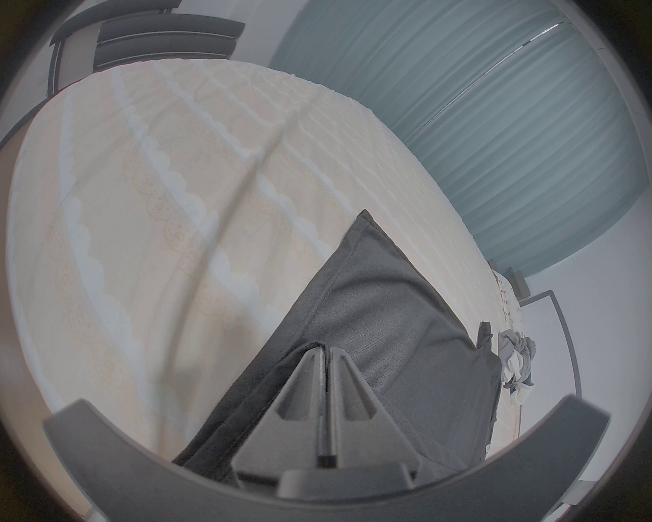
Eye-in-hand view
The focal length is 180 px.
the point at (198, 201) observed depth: 104mm
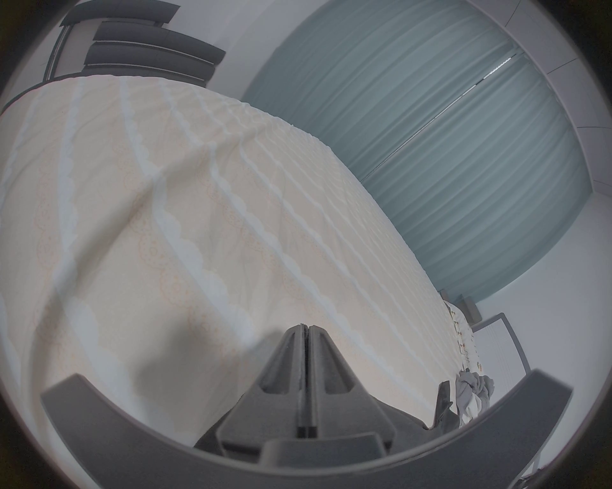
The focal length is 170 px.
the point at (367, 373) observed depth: 146mm
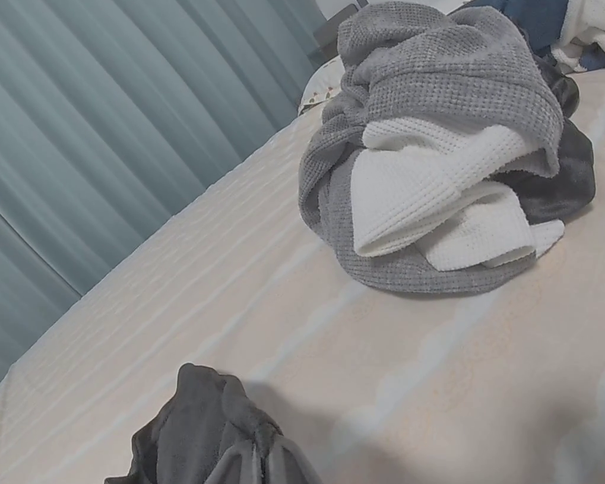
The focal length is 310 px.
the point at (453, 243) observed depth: 150mm
